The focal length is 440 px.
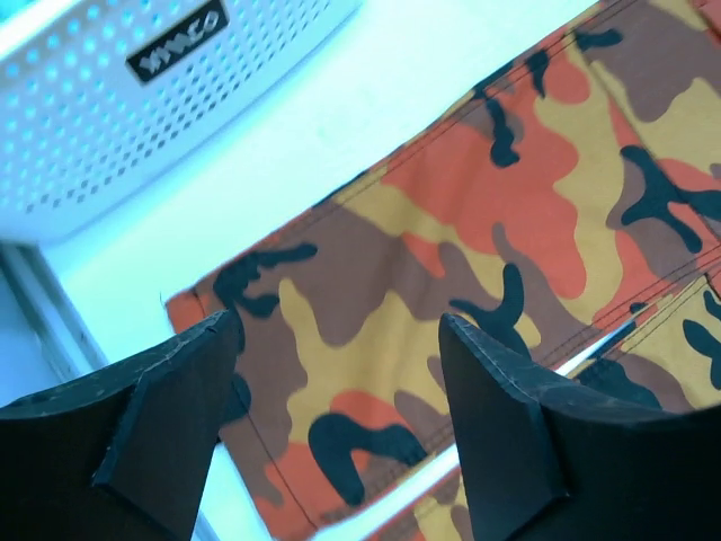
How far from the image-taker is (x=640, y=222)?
0.31 m

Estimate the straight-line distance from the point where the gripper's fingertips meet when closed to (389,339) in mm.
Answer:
158

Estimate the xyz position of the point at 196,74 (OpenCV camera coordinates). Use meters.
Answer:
(-0.089, -0.115, 0.253)

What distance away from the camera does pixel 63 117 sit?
0.21m

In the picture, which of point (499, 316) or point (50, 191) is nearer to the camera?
point (50, 191)

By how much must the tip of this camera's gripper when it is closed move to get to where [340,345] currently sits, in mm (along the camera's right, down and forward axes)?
(-2, 31, 153)

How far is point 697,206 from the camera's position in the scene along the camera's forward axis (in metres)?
0.31

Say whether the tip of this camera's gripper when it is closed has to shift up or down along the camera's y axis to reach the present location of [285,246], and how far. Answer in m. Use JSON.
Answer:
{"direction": "up", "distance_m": 0.037}

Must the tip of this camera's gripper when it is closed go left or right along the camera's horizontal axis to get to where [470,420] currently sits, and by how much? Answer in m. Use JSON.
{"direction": "right", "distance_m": 0.035}

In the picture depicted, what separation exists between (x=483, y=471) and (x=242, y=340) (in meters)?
0.23

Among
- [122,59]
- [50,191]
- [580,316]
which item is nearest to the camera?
[122,59]

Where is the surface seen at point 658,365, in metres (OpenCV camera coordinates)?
(0.207, 0.061, 0.295)

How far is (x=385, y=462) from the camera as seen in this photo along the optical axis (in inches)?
11.47

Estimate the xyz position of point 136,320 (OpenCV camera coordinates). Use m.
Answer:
(-0.151, 0.032, 0.309)

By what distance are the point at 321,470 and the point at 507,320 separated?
0.526 feet

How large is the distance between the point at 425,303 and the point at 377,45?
19.7 cm

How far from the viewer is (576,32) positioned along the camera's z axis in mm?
329

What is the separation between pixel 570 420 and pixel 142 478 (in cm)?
8.0

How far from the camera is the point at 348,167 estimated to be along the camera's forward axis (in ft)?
1.05

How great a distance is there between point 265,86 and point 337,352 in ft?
0.63

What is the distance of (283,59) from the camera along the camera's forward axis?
0.30 m

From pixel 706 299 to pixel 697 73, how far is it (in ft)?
0.55

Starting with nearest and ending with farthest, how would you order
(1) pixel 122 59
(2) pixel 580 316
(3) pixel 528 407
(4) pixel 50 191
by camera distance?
(3) pixel 528 407, (1) pixel 122 59, (4) pixel 50 191, (2) pixel 580 316

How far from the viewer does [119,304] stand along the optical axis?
31.0cm

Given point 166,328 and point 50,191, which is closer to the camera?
point 50,191

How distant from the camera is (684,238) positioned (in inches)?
12.05

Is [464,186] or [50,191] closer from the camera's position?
[50,191]
